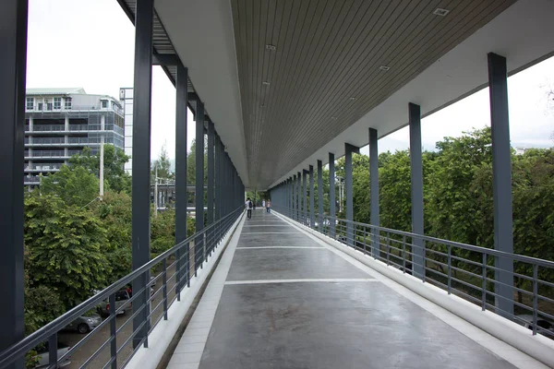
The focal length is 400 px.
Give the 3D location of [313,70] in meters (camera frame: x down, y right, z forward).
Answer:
(-1.95, 0.63, 6.86)

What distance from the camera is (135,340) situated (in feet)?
11.7

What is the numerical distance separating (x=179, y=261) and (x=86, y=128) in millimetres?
57464

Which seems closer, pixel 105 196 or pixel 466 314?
pixel 466 314

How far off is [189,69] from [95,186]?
107 feet

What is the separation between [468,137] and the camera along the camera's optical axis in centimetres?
1656

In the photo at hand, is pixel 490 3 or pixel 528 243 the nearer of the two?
pixel 490 3

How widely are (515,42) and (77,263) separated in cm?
1175

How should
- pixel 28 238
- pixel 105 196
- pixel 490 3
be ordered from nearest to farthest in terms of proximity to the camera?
pixel 490 3 < pixel 28 238 < pixel 105 196

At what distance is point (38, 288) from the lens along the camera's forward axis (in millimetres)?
10852

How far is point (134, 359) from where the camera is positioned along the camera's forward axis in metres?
3.05

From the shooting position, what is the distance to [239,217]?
101ft

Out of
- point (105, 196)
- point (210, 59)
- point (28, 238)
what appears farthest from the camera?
point (105, 196)

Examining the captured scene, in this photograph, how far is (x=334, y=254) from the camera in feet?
34.0

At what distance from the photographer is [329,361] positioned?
11.2 ft

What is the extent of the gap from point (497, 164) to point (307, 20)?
311 centimetres

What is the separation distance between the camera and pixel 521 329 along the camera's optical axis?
3787 millimetres

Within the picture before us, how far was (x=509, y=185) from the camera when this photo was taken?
5.36 m

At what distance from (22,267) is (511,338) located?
410 cm

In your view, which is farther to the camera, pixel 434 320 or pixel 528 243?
pixel 528 243

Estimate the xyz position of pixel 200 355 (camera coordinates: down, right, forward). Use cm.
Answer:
(154, -69, 361)

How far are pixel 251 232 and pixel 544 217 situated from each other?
429 inches

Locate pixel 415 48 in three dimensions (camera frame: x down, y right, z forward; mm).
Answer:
(-1896, 1921, 5574)
